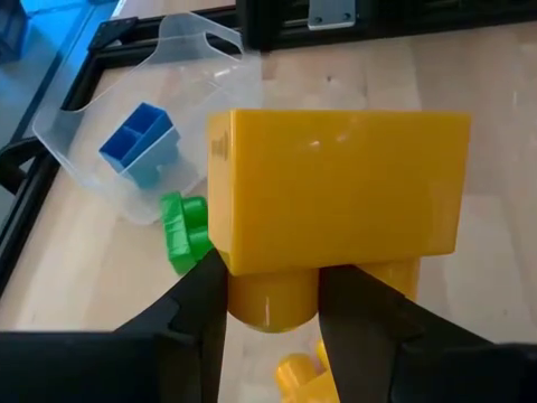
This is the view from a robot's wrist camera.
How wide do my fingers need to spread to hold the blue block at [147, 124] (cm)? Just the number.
6.1

